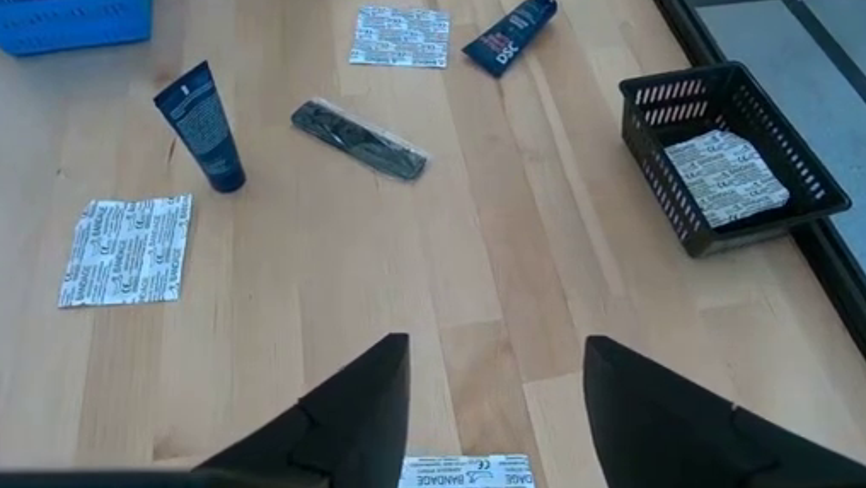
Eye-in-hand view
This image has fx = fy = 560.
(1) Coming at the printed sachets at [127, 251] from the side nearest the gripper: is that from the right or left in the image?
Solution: right
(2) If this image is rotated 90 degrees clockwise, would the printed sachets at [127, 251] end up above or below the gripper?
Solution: above
